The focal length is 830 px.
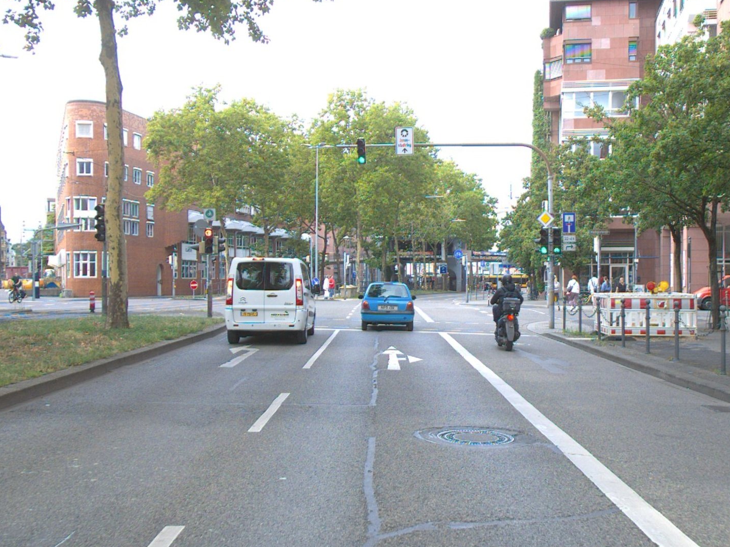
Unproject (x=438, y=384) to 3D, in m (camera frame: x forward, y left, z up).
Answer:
(12.26, -1.09, -1.57)

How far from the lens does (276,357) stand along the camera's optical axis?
16.1 meters

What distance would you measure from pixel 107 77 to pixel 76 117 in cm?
6417

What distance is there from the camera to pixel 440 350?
18.0m

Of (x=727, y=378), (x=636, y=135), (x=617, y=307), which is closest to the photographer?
(x=727, y=378)

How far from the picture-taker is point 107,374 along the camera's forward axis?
13320 millimetres

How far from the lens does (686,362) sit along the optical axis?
1434 centimetres

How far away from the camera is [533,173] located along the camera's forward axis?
188 ft

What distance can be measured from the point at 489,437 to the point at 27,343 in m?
11.2

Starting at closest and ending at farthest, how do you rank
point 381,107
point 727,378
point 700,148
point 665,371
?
point 727,378 → point 665,371 → point 700,148 → point 381,107

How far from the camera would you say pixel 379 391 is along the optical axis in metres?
11.4

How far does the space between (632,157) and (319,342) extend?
31.7 feet

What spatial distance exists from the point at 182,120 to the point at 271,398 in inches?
2458

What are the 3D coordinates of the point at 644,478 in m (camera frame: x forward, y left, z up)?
(6.45, -2.22, -1.55)

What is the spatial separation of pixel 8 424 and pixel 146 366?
550 centimetres

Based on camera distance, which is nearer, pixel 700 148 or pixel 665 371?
pixel 665 371

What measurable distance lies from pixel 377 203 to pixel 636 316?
45522 mm

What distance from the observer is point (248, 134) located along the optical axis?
69.7m

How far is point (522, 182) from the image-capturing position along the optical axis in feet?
194

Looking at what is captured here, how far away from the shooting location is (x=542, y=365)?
15.0 metres

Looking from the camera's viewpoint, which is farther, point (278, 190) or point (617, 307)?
point (278, 190)

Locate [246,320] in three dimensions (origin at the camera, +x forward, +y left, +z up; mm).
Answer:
(18964, 2683, -1015)
